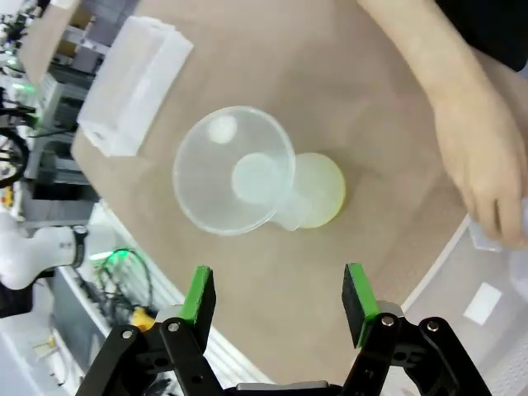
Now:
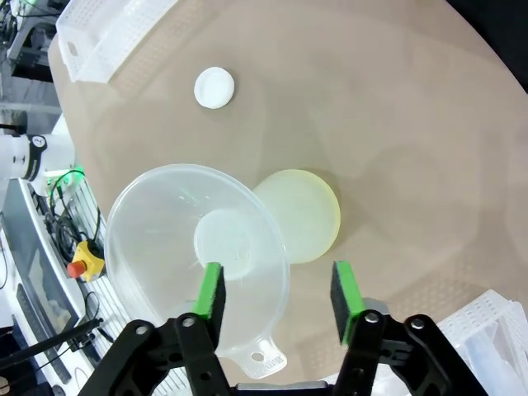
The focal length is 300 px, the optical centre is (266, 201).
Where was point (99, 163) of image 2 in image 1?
[143, 221]
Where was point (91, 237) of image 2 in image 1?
[146, 304]
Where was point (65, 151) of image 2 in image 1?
[105, 236]
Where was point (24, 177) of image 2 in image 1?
[72, 264]
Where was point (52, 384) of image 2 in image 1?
out of view
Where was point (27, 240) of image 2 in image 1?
[83, 330]
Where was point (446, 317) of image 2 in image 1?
[467, 224]
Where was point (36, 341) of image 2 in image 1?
out of view
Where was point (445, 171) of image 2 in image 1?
[408, 113]
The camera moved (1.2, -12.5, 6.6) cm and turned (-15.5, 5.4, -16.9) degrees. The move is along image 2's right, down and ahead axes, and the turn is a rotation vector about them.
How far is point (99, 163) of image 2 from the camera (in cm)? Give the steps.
Match in image 1: (143, 221)
Lens distortion: too large to triangulate
Depth by eye: about 46.8 cm
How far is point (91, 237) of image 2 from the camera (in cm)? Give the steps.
Match in image 1: (146, 304)
Lens distortion: too large to triangulate
Depth by eye: about 69.8 cm
